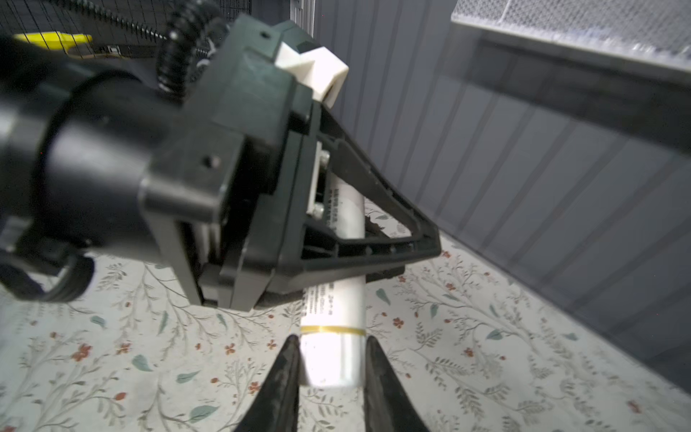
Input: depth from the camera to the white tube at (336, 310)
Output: The depth of the white tube at (336, 310) is 0.083 metres.
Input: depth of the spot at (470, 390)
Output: The depth of the spot at (470, 390) is 0.326 metres.
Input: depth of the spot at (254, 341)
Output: The depth of the spot at (254, 341) is 0.339 metres.
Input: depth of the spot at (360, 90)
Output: The depth of the spot at (360, 90) is 0.604 metres.
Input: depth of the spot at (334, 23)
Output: The depth of the spot at (334, 23) is 0.585 metres.
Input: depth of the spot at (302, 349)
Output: The depth of the spot at (302, 349) is 0.083 metres.
